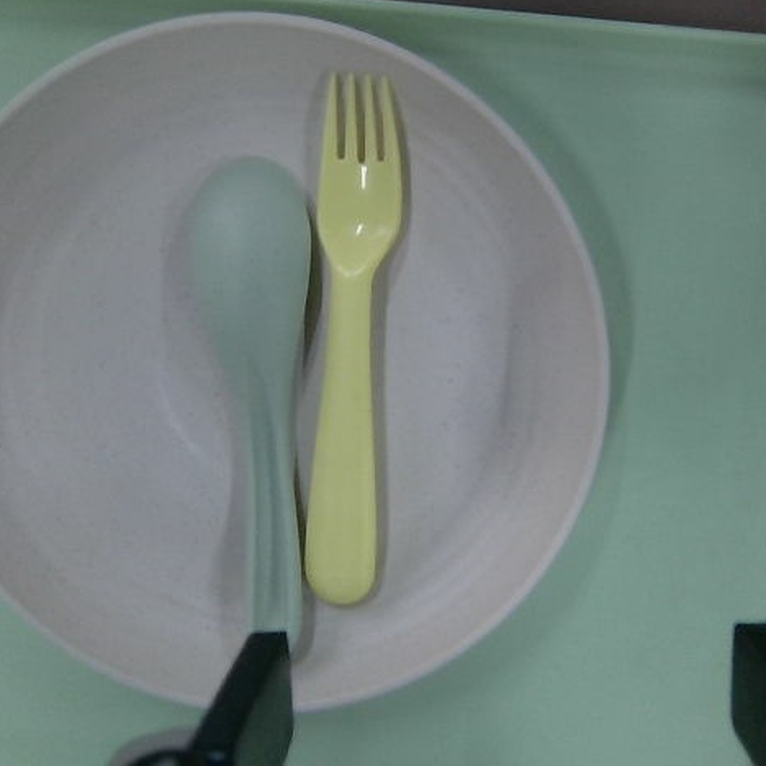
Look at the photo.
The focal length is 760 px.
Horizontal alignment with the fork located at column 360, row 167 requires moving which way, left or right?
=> Left
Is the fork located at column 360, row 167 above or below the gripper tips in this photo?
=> Above
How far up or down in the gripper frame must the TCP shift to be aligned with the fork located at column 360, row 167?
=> 11.2 centimeters up
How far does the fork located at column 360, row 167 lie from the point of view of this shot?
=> 22.7 centimeters
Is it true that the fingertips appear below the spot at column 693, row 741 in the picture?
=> No
